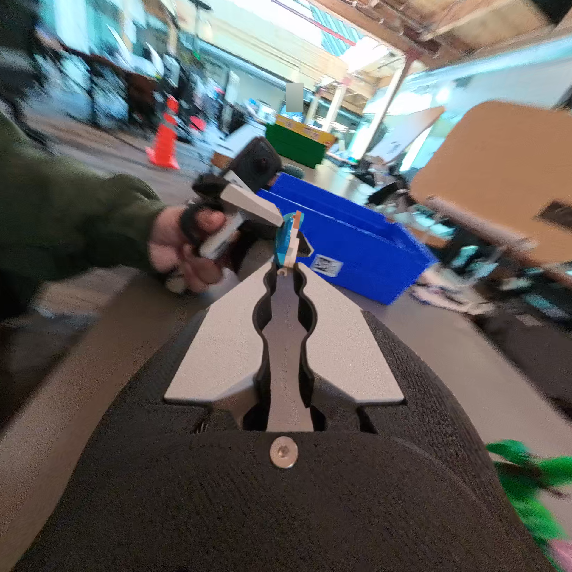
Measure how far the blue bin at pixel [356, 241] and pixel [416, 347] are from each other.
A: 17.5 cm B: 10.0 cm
A: 17.5 cm
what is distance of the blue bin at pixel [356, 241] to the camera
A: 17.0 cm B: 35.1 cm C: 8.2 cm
B: 35.1 cm
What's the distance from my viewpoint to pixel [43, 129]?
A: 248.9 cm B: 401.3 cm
A: 248.9 cm
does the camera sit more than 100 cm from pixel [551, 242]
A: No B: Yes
A: No
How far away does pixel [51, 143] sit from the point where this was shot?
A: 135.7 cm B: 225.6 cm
B: 225.6 cm
